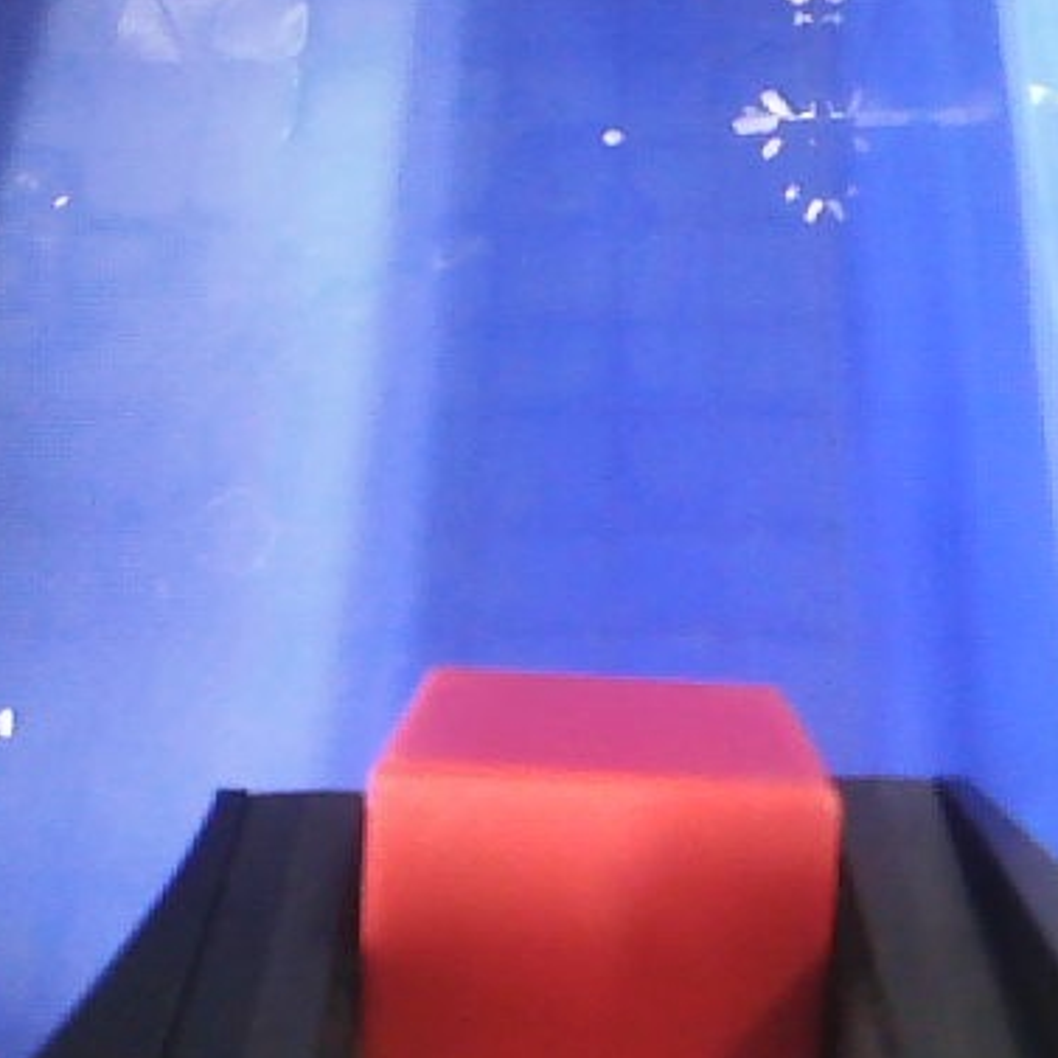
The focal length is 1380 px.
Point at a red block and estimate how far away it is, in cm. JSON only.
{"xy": [604, 857], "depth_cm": 9.5}
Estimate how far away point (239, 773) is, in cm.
33.2
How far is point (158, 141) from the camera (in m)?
0.418
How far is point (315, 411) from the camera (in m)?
0.375
